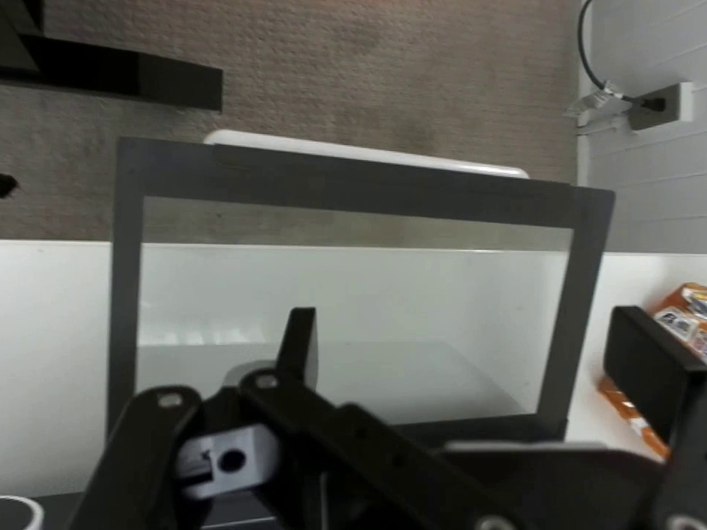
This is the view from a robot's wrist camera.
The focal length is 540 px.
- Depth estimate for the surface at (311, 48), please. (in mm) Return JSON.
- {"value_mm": 1109}
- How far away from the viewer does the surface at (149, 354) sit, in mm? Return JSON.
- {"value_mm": 293}
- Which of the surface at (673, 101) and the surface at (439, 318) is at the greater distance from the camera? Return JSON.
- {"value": "surface at (673, 101)"}
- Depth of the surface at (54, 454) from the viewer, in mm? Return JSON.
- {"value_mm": 283}
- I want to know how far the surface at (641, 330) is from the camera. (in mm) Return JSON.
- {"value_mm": 139}
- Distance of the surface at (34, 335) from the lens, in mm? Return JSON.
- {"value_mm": 277}
